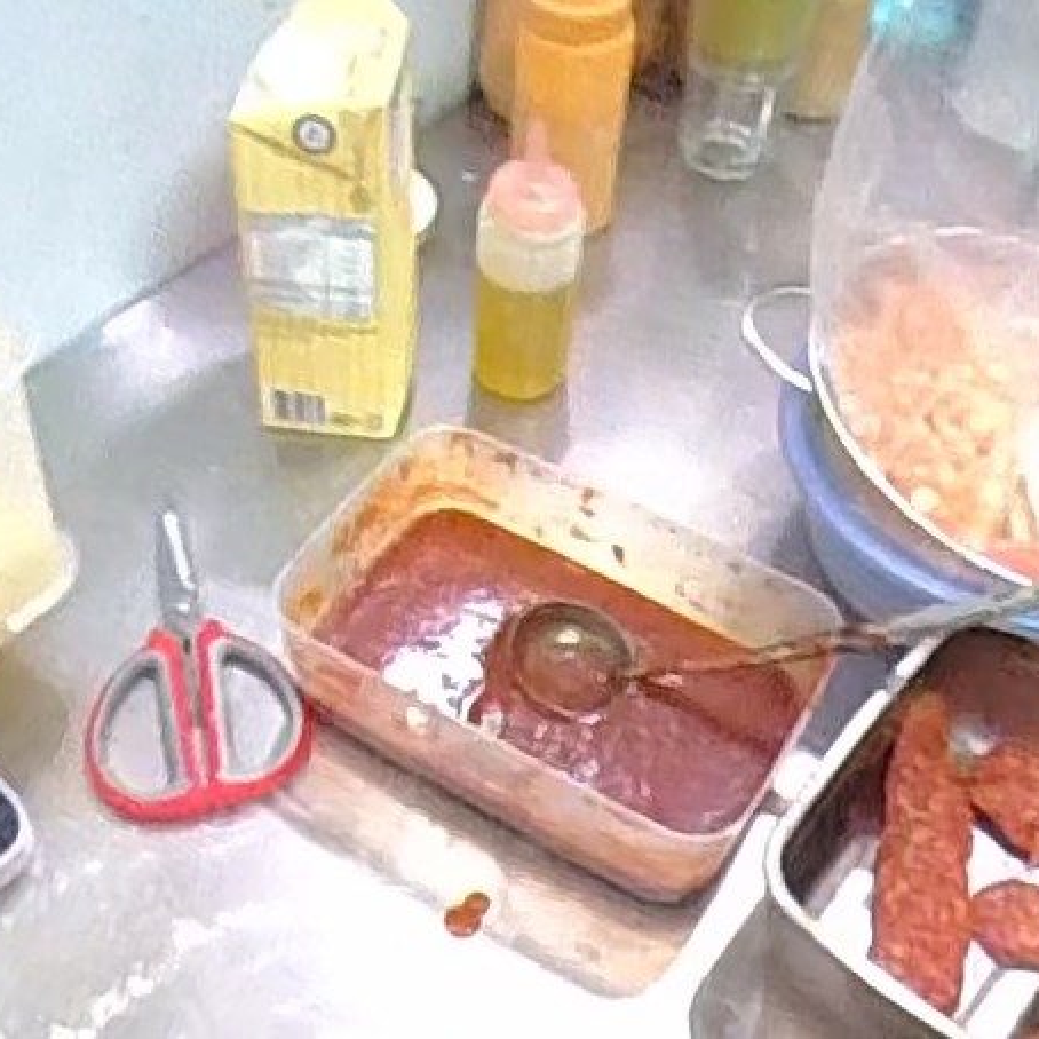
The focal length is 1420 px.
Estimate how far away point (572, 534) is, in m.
0.60
